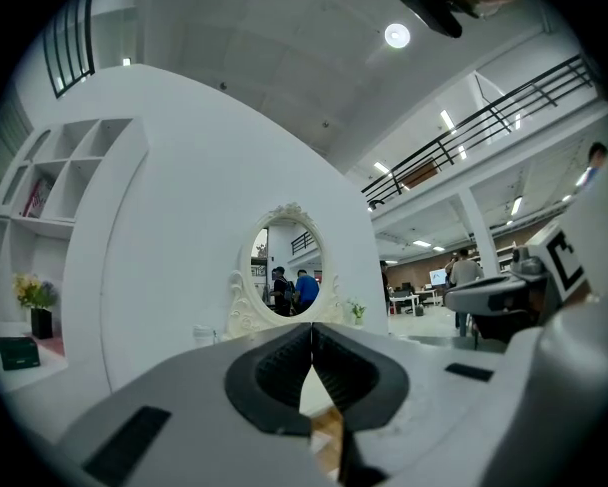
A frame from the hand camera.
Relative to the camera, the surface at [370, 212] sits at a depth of 356.6 centimeters.
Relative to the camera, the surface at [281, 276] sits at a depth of 84.2 centimeters.
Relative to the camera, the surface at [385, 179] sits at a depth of 380.2 centimeters.
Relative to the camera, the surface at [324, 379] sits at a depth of 8.1 centimeters.
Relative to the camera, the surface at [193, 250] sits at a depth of 63.6 centimeters.
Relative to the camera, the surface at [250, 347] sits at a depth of 6.9 centimeters.
